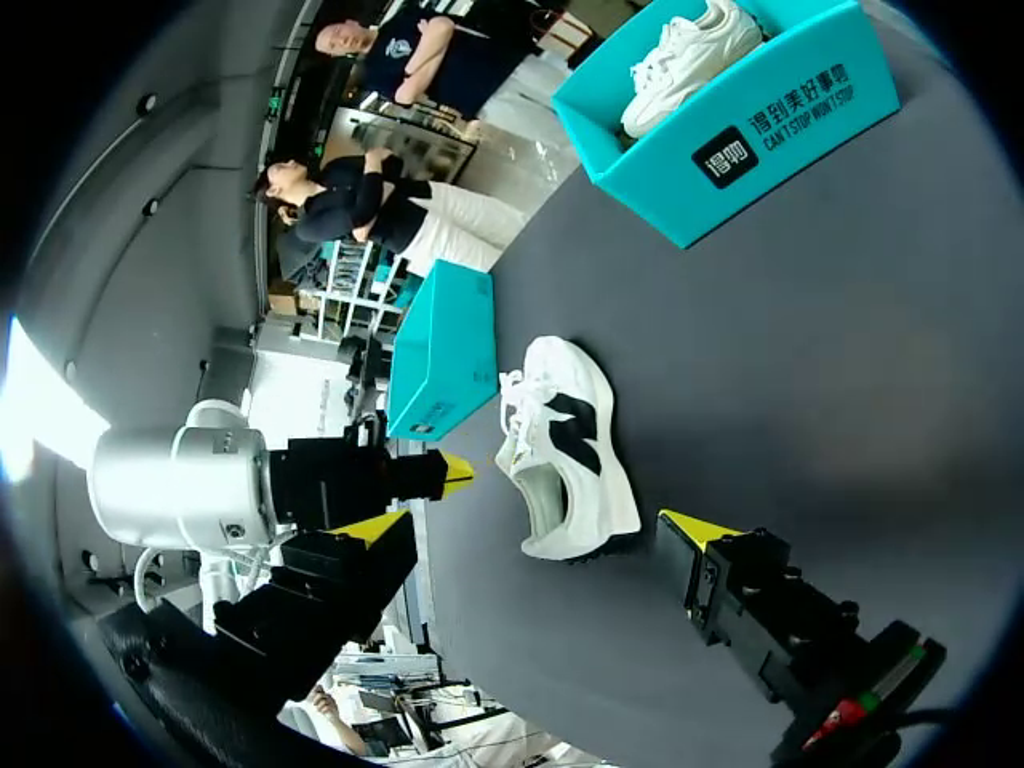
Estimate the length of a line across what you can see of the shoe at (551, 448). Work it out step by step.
Physical size: about 13.1 cm
Opposite edges: (496, 461), (610, 436)
Apparent size = sqrt((610 - 496)^2 + (461 - 436)^2) = 117 px
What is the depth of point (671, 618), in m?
0.270
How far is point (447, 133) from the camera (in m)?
3.924
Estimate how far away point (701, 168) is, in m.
0.226
